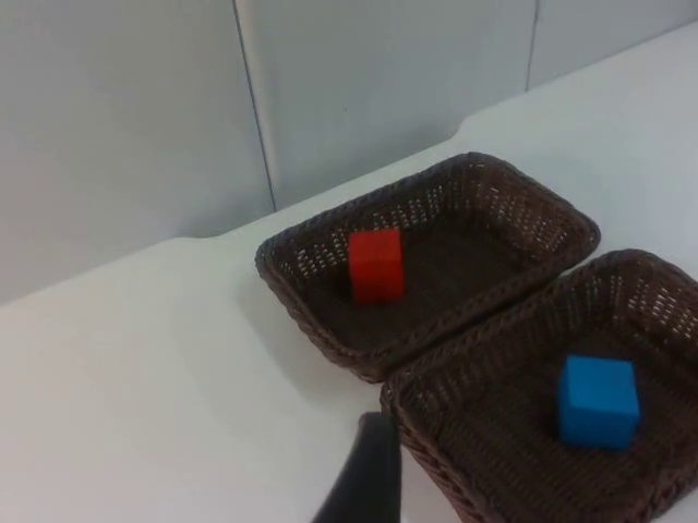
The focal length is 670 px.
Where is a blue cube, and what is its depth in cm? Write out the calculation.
Pixel: (597, 394)
Edges: (594, 447), (603, 359)
Apparent span = sqrt((603 - 594)^2 + (447 - 359)^2) = 88 px
Actual span: about 6.8 cm
Depth = focal length * actual span / apparent span = 670 * 6.8 / 88 = 51.8 cm
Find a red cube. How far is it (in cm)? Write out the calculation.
Pixel: (374, 250)
Edges: (372, 231), (379, 302)
Apparent span = sqrt((379 - 372)^2 + (302 - 231)^2) = 71 px
Actual span: about 6.8 cm
Depth = focal length * actual span / apparent span = 670 * 6.8 / 71 = 64.2 cm
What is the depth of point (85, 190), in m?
0.68
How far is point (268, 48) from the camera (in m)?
0.69
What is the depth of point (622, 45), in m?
1.00
